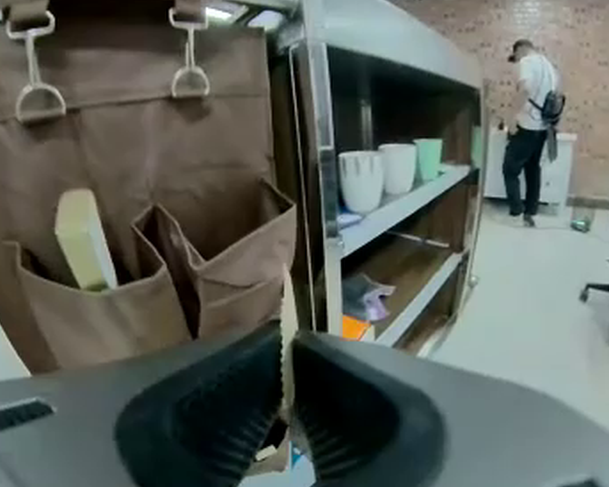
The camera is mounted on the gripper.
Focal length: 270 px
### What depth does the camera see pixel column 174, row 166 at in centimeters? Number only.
18.5

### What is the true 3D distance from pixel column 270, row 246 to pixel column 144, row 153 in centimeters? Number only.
11.6

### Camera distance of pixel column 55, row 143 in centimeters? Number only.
12.0

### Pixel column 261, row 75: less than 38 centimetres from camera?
Yes.

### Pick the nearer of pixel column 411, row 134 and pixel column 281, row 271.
pixel column 281, row 271

